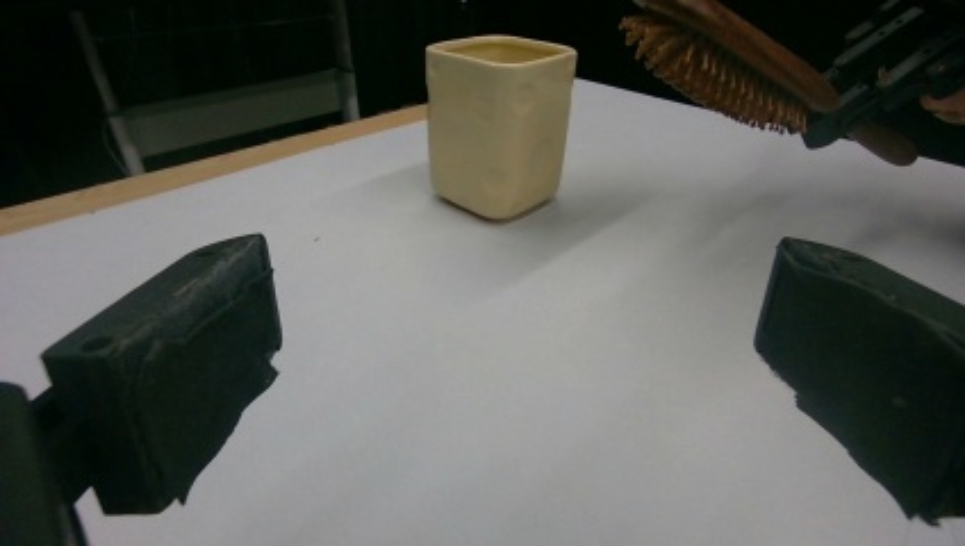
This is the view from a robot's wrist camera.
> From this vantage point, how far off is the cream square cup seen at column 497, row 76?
11.5 inches
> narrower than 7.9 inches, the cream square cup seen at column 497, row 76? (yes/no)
Yes
